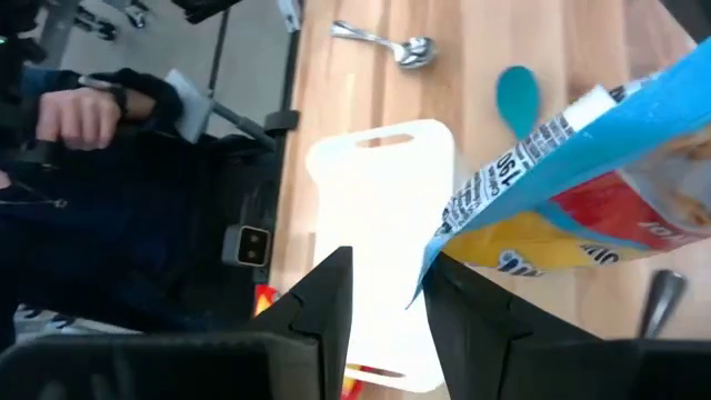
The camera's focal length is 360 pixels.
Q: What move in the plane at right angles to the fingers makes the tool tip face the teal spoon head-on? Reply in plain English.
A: Just 13.2 cm right and 4.0 cm up.
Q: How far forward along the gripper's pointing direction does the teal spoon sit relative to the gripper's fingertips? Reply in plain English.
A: 23.8 cm ahead.
